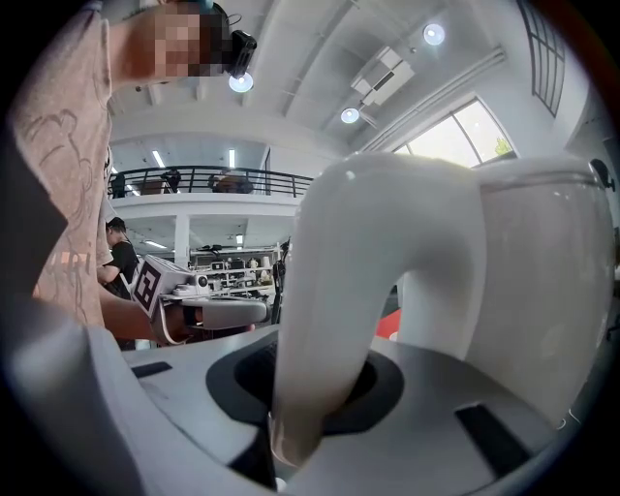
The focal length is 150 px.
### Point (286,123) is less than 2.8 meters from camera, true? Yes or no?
No.

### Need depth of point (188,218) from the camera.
2.37 meters.

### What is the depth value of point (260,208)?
3.05 meters.

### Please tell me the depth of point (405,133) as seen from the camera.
3.18 meters.

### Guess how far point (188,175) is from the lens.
2.49 meters.

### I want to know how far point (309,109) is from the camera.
3.54 meters.

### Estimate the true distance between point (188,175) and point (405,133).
5.77 meters.

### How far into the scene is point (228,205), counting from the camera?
2.73 meters.

